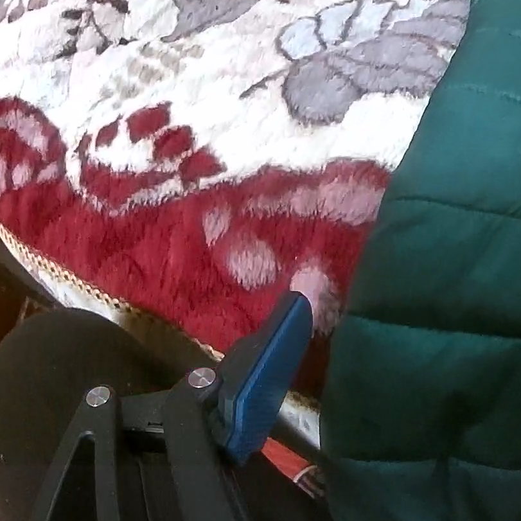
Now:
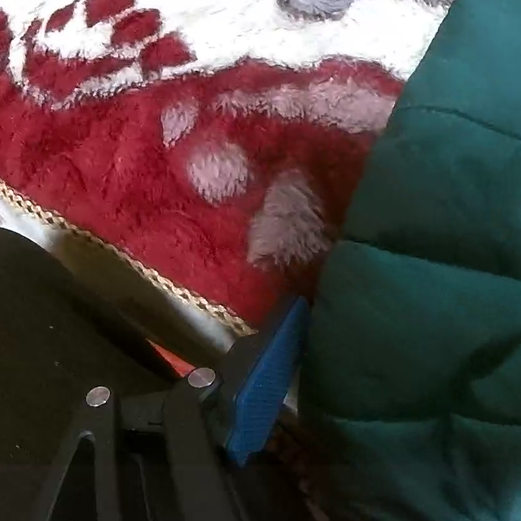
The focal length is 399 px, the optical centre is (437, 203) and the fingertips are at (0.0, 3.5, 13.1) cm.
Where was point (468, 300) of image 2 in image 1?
[456, 360]
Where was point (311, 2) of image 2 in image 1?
[316, 109]
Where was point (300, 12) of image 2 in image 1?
[308, 119]
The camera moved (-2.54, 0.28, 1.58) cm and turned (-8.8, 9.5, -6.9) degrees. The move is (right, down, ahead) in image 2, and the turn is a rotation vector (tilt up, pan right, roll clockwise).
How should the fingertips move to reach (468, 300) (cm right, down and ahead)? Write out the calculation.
Same point in image 1: (456, 360)
Lens distortion: small
Corrected for the turn = (456, 360) rotated by (8.8, -9.5, 6.9) degrees = (376, 291)
Disparity in x = 376 − 468 = -92 px
Pixels from centre = 376 − 437 = -61 px
Depth = (focal length × move right − pixels from centre × move ahead) ÷ disparity = (399 × (-2.54) − (-61) × 1.58) ÷ (-92) = (-1013.46 − (-96.38)) ÷ (-92) = -917.08 ÷ (-92) = 10.0 cm
Right of the camera = (x − centre x) × depth ÷ focal length = (468 − 437) × 10.0 ÷ 399 = 0.8 cm
Down from the camera = (y − centre y) × depth ÷ focal length = (300 − 203) × 10.0 ÷ 399 = 2.4 cm
Offset = (right, down, depth) − fingertips = (0.8, 2.4, 10.0) − (0.0, 3.5, 13.1) = (0.8, -1.1, -3.1) cm
If I closed now, would that point be between the fingertips? maybe
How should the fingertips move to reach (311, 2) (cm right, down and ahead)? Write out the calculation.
Same point in image 1: (316, 109)
Lens distortion: too large to triangulate
Depth ≈ 13.9 cm
Right of the camera ≈ -5.0 cm
Down from the camera ≈ -8.0 cm
Offset = (right, down, depth) − fingertips = (-5.0, -8.0, 13.9) − (0.0, 3.5, 13.1) = (-5.0, -11.5, 0.8) cm
If I closed now, would that point be between the fingertips? no
